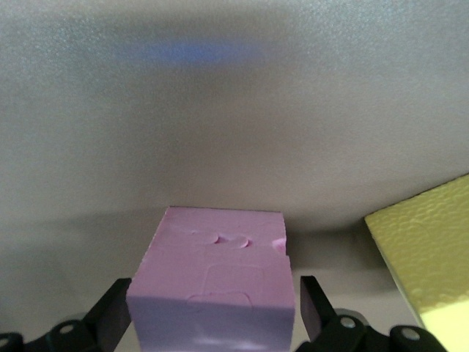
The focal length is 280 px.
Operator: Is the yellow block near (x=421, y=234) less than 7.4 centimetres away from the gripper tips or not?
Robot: no
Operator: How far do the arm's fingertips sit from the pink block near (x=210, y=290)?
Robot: The gap is 6.0 centimetres.
